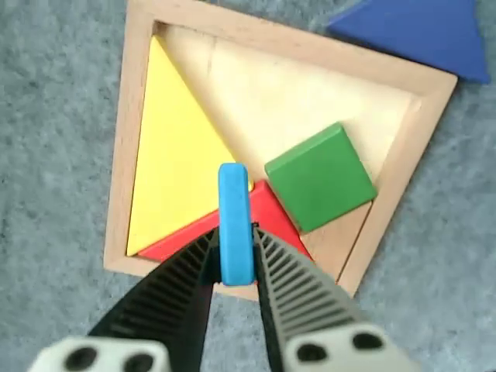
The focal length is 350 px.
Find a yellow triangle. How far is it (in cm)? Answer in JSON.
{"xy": [174, 163], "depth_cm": 14.5}
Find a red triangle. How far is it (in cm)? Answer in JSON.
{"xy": [271, 221], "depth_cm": 15.5}
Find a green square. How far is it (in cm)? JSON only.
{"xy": [322, 177], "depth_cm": 14.5}
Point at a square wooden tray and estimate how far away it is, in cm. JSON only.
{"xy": [430, 101], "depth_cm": 13.3}
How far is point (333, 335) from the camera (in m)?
0.07
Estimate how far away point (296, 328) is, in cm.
8.0
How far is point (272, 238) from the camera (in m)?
0.12
